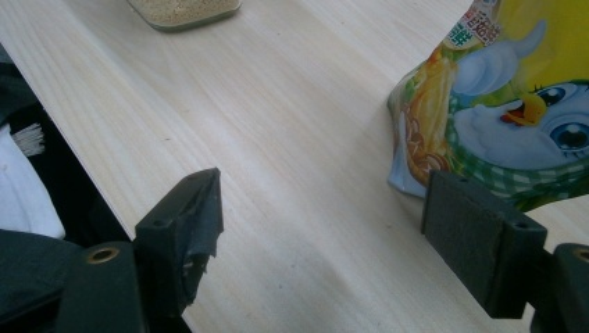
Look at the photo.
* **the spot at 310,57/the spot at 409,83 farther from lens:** the spot at 310,57
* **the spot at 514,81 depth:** 4.2 inches
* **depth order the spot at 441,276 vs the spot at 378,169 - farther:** the spot at 378,169
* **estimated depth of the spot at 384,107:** 8.0 inches
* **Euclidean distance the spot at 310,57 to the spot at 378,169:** 3.8 inches
